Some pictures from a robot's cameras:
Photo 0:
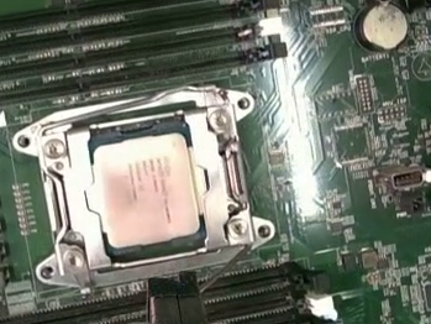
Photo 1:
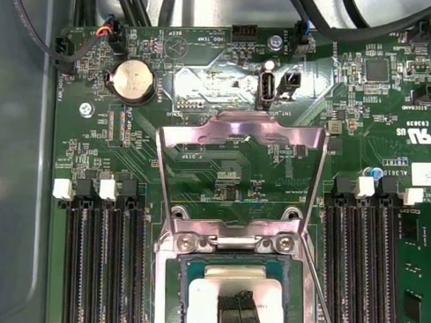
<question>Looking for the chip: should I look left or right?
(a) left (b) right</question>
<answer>b</answer>
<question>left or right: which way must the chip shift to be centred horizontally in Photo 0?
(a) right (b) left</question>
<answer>a</answer>
